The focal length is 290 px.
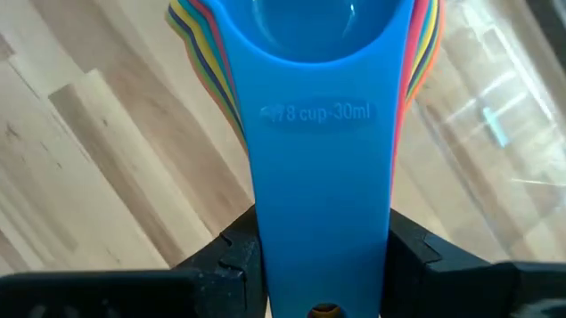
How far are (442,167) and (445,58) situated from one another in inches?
4.00

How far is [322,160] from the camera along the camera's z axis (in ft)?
0.23

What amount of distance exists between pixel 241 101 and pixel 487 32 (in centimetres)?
30.3

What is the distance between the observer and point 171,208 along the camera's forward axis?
0.24 metres

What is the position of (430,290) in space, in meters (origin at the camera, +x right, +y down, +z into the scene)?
(0.029, 0.026, 0.056)

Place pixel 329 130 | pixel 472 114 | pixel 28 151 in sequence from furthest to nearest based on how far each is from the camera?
pixel 472 114 → pixel 28 151 → pixel 329 130

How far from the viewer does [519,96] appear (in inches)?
10.61

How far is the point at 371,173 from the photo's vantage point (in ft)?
0.23

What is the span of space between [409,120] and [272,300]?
228mm

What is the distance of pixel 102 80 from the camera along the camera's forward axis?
23.7 cm

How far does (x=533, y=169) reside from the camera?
272mm

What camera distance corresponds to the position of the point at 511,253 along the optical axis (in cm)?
27.2

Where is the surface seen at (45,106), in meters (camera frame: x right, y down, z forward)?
(-0.190, -0.042, 0.233)

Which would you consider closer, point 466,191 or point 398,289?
point 398,289

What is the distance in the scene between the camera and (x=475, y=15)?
0.27m

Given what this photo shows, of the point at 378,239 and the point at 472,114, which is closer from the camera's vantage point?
the point at 378,239

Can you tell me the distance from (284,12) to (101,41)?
23.1 centimetres
